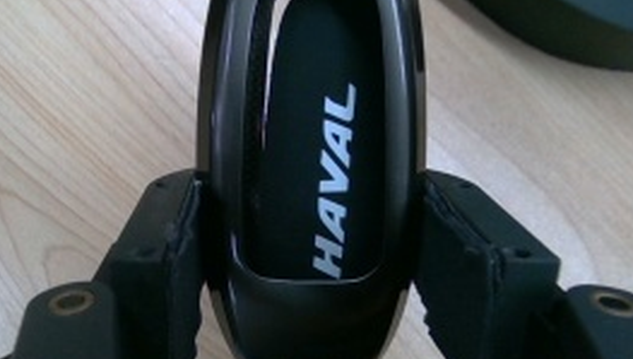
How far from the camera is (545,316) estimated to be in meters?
0.07

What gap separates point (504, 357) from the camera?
0.08 m

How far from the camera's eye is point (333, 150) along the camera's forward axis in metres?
0.09

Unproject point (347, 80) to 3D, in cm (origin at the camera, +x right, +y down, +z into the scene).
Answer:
(0.5, -1.7, 8.9)

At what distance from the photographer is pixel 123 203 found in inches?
6.86

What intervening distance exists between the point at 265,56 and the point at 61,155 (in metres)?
0.12

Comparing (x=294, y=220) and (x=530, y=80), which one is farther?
(x=530, y=80)

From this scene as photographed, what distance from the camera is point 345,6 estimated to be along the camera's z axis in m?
0.09

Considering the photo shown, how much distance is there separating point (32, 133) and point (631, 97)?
21.1 centimetres

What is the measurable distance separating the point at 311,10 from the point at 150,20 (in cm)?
11.7

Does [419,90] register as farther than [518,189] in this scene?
No

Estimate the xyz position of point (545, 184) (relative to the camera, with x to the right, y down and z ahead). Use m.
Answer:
(0.078, 0.002, 0.188)

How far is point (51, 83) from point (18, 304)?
3.07 inches

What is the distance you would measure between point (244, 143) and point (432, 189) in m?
0.03

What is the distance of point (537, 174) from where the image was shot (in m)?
0.19

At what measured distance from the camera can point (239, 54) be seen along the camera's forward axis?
86mm

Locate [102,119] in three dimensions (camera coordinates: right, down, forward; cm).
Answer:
(-7.6, -2.1, 17.8)

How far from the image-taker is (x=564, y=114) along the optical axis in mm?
192

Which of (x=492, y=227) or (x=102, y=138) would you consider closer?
(x=492, y=227)

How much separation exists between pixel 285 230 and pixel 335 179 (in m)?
0.01

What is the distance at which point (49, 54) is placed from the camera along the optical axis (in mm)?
179
